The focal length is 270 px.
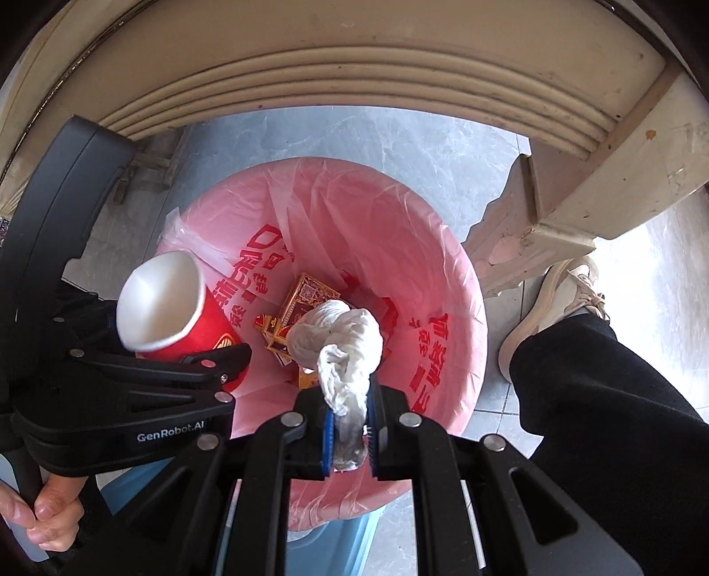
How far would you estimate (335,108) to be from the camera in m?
0.511

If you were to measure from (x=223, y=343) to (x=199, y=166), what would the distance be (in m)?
0.599

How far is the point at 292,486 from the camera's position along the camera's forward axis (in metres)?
0.161

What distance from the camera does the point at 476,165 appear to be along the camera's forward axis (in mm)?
455

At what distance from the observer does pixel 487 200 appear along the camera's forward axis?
0.441 meters

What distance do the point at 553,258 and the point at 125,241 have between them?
847 millimetres

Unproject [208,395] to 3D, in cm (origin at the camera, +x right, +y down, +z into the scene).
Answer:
(-5.3, 3.6, 8.7)

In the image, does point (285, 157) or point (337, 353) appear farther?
point (285, 157)

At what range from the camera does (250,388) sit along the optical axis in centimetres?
28.5

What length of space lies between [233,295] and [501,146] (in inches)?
23.17

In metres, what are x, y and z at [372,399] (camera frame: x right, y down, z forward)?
(0.007, 0.035, 0.090)

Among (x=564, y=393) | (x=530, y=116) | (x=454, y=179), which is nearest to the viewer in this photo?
(x=530, y=116)

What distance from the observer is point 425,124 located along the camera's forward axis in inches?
18.96

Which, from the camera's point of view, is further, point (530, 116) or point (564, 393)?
point (564, 393)

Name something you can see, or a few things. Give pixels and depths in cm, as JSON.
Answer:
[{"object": "twisted white tissue", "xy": [341, 341], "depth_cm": 10.9}, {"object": "red paper cup", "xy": [177, 319], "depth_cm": 11.7}]

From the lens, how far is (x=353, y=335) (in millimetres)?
110

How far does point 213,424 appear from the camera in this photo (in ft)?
0.279

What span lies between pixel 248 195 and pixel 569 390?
0.336 meters
